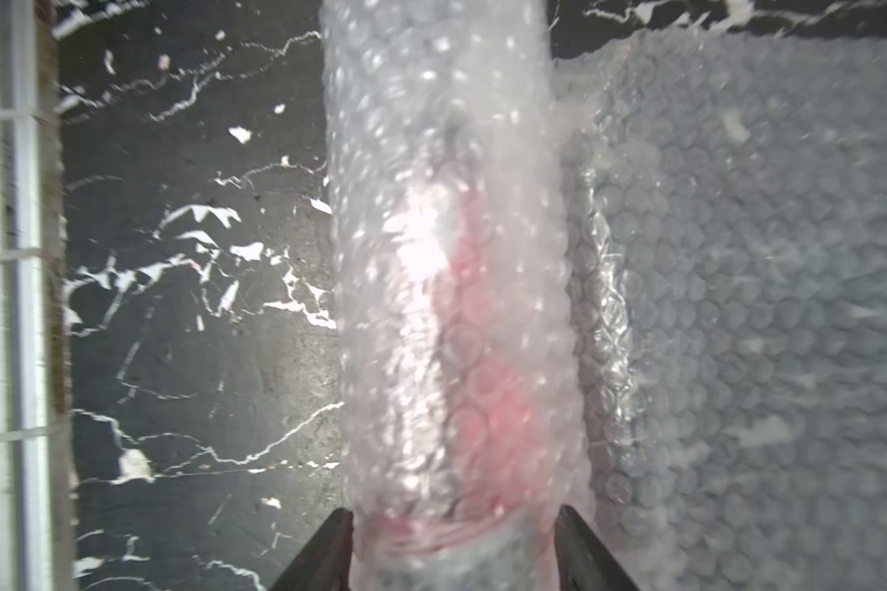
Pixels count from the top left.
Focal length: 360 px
Moving straight along its axis, the tool tip reaches the level of the bubble wrap sheet at (x=772, y=180) after 8.8 cm.
For alignment with the bubble wrap sheet at (x=772, y=180), the direction of travel is right.
The TCP, moving up or down in the tool frame to center on the bubble wrap sheet at (x=772, y=180), needs to go 7.2 cm up.
